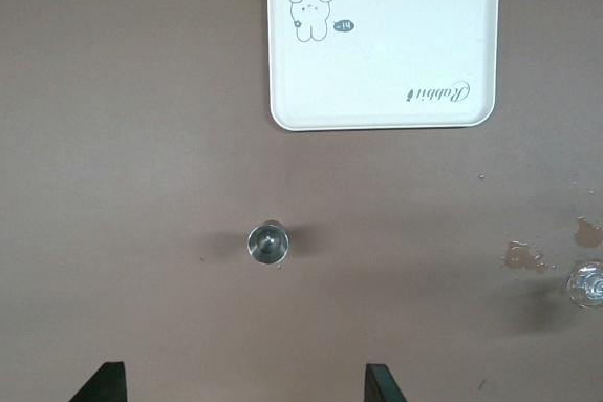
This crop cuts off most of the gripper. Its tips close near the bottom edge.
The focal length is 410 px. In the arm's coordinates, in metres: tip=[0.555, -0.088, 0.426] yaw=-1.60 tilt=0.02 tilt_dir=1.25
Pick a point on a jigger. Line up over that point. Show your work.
Jigger: at (267, 241)
Going straight down, the gripper lands at: (270, 256)
Error right in the picture ≈ -0.003 m
Error up in the picture ≈ 0.020 m
Picture right, in the arm's axes = (cos(yaw), sin(yaw)) = (cos(-1.60), sin(-1.60)) = (-0.029, -1.000)
Picture up, in the arm's axes = (-sin(yaw), cos(yaw)) = (1.000, -0.029)
Move = error right * picture right + error up * picture up = -0.003 * (-0.029, -1.000) + 0.020 * (1.000, -0.029) = (0.020, 0.002) m
Target = tip + move = (0.555, -0.088) + (0.020, 0.002) = (0.575, -0.086) m
Length of the move = sqrt(0.020^2 + 0.002^2) = 0.02010 m
Already lined up (within 0.02 m)? 0.02010 >= 0.02, so no
